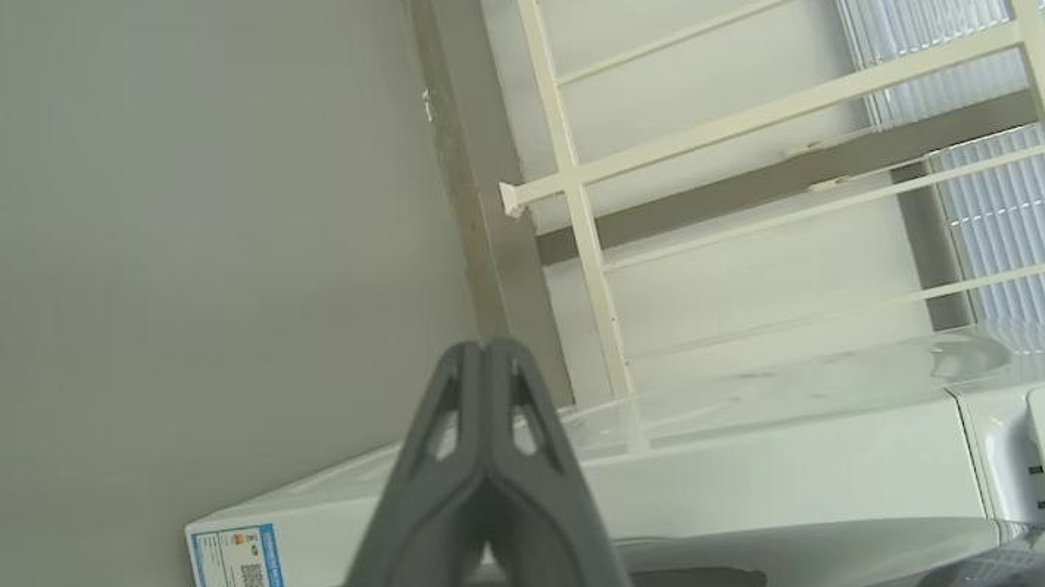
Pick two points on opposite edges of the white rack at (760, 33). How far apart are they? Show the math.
Actual size ~ 73.7 cm
Edge pixels: (531, 59), (1037, 2)
Size in the image = sqrt((1037 - 531)**2 + (59 - 2)**2) = 509 px
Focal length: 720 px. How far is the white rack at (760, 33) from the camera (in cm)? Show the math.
Distance = focal length * actual size / size in the image = 720 * 73.7 / 509 = 104.3 cm
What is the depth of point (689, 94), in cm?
120.8
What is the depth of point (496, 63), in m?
1.380
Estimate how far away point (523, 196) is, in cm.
131.3
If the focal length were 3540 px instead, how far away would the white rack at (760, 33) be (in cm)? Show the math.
Distance = focal length * actual size / size in the image = 3540 * 73.7 / 509 = 512.6 cm
